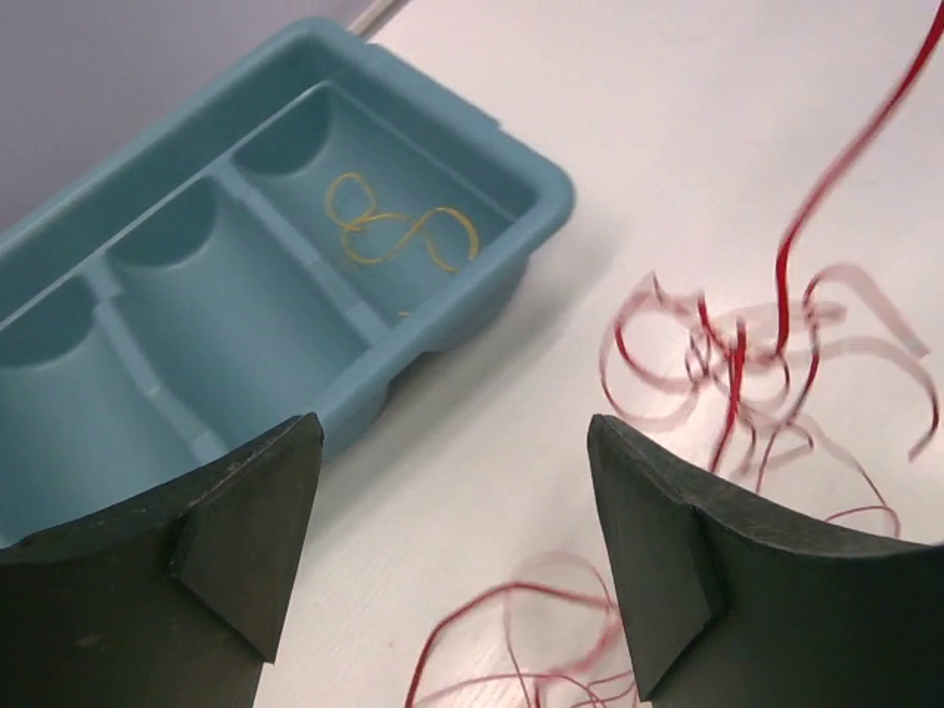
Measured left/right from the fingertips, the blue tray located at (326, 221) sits eleven centimetres left.
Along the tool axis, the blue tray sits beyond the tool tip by twenty-nine centimetres.
